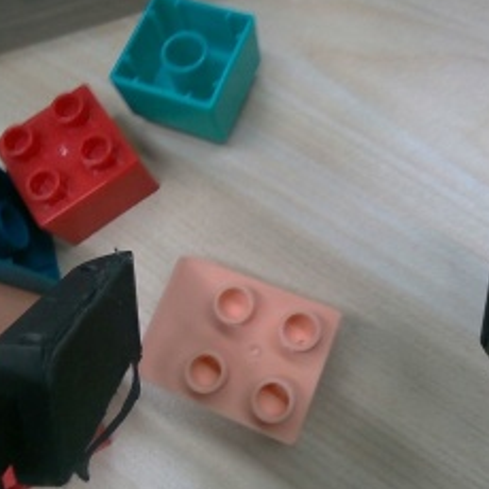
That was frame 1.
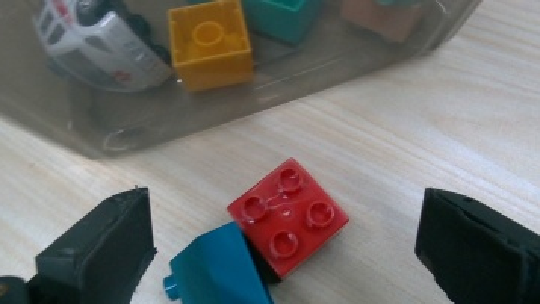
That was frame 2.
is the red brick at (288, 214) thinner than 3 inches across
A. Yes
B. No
A
